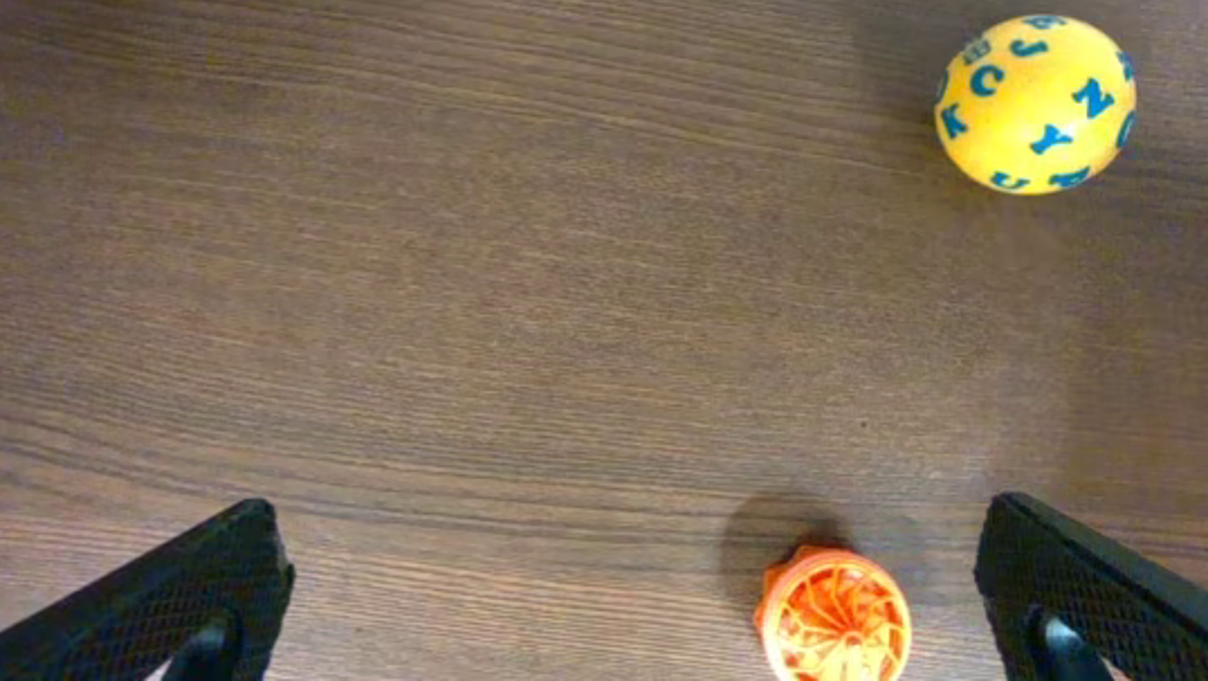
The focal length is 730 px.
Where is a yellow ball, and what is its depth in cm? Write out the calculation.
Pixel: (1033, 111)
Endpoints: (1035, 16), (1035, 194)
Size in pixels = 194 - 16 = 178 px
Physical size: about 6.2 cm
Depth = focal length * physical size / size in pixels = 730 * 6.2 / 178 = 25.4 cm
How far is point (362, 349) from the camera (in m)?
0.281
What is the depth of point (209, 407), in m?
0.275
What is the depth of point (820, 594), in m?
0.251
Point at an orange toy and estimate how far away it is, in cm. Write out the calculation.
Pixel: (834, 621)
Endpoints: (755, 613), (908, 613)
Size in pixels = 908 - 755 = 153 px
Physical size: about 5.2 cm
Depth = focal length * physical size / size in pixels = 730 * 5.2 / 153 = 24.8 cm
